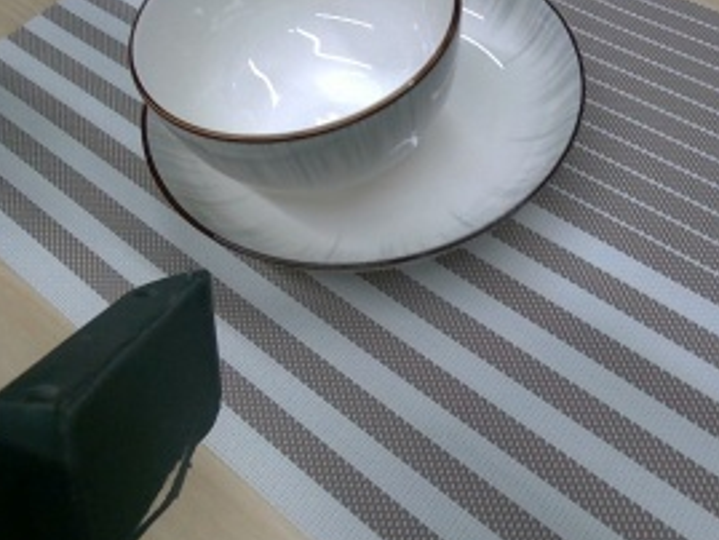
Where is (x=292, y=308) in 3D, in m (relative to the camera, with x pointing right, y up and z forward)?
(-0.025, -0.015, 0.231)

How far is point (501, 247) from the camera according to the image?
9.02 inches

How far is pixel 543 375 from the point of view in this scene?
203 millimetres

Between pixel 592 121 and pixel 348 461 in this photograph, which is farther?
pixel 592 121

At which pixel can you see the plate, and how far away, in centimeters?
[487, 135], 24.6 centimeters

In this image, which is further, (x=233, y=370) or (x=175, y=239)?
(x=175, y=239)

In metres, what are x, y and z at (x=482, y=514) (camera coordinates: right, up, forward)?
(0.040, -0.079, 0.186)

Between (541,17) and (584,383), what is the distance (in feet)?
0.525

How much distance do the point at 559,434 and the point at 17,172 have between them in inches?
10.51

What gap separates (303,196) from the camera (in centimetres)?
24.6

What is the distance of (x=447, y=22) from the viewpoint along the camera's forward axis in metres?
0.196

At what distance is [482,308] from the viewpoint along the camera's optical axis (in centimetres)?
21.8

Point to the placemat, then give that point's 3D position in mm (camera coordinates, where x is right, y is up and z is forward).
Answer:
[554, 375], at (70, -38, 202)

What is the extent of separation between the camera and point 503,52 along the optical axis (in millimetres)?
263

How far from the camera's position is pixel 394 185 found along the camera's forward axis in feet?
0.796

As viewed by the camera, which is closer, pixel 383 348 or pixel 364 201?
pixel 383 348

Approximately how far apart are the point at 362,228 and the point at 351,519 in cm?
10.6

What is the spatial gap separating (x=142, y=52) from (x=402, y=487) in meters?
0.172

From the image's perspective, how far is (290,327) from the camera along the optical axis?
8.97 inches
